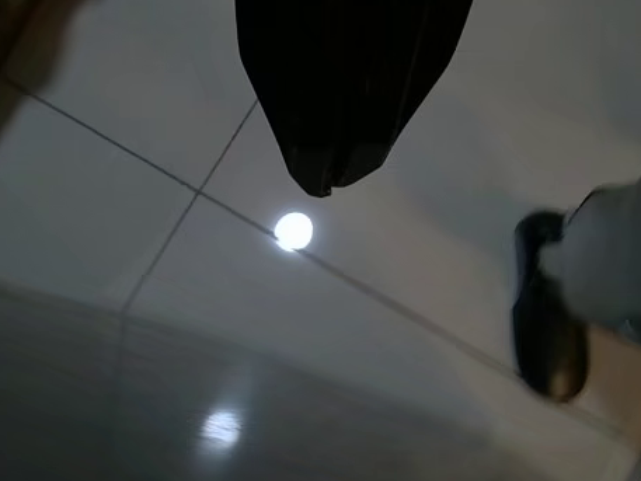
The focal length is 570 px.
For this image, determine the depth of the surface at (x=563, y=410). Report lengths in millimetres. Maybe 633 mm.
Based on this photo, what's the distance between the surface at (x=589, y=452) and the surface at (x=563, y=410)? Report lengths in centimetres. About 5.5 cm.
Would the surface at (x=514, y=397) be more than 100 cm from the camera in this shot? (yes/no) no
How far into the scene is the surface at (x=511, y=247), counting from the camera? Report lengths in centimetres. 63.9 cm or so.
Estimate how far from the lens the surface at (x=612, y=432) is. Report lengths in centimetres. About 62.8 cm.
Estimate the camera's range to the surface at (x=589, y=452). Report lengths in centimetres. The depth is 63.7 cm.
